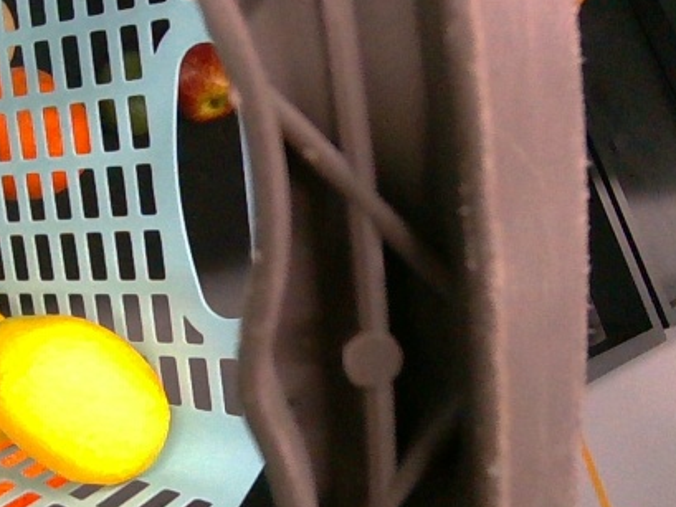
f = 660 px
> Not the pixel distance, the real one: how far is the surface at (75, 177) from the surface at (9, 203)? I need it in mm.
~47 mm
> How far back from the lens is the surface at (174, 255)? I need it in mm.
258 mm or so.
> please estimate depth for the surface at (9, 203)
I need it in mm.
Roughly 288 mm.
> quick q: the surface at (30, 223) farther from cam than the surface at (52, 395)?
Yes
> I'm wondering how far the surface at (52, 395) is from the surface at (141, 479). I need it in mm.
Looks like 49 mm.
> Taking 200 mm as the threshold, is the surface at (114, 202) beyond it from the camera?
Yes
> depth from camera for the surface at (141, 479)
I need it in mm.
Looks like 254 mm.
